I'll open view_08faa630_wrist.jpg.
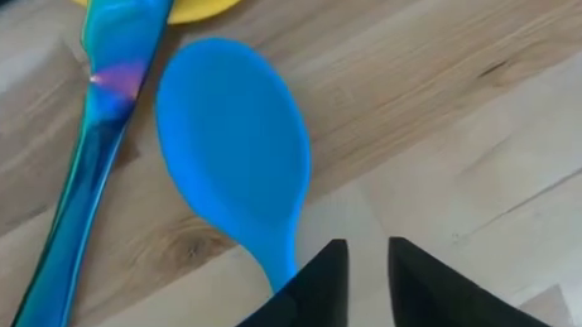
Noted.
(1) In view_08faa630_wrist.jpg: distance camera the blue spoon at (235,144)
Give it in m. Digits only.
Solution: 0.126
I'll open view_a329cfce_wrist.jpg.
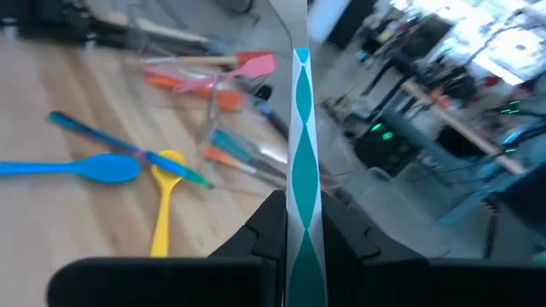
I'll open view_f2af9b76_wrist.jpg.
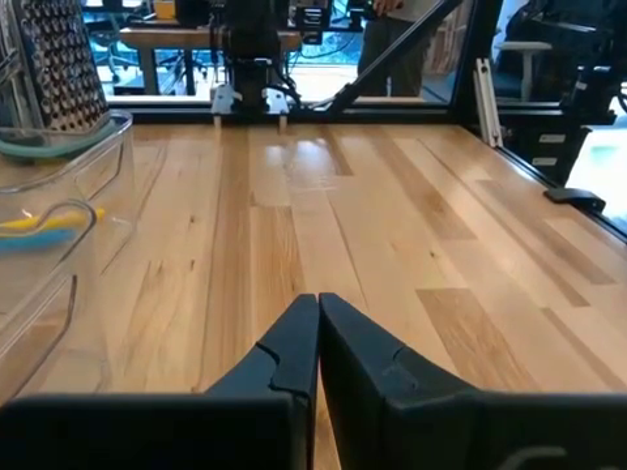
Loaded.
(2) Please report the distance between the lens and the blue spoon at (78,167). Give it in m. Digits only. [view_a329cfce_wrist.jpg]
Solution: 0.312
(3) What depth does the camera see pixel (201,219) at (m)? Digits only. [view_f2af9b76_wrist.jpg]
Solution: 0.418
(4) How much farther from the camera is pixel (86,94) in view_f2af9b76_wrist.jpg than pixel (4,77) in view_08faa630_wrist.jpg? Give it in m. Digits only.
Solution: 0.405
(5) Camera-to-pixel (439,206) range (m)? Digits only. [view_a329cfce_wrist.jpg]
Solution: 3.093
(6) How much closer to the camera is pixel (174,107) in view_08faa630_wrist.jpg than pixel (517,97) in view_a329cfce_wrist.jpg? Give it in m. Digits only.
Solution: 2.907
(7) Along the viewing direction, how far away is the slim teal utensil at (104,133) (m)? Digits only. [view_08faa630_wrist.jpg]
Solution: 0.129
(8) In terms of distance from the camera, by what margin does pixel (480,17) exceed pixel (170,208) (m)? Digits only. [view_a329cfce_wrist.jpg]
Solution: 3.155
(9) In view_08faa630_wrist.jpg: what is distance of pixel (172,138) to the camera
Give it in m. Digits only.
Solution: 0.124
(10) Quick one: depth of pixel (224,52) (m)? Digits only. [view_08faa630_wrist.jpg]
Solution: 0.121
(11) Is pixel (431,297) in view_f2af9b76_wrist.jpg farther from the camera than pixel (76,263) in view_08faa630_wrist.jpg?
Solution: yep
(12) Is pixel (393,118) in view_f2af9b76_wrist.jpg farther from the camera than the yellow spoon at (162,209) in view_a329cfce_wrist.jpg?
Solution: yep
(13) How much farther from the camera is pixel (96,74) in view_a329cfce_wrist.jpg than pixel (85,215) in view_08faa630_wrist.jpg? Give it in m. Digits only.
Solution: 0.331
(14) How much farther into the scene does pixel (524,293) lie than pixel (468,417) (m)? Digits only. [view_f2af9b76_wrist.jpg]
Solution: 0.313
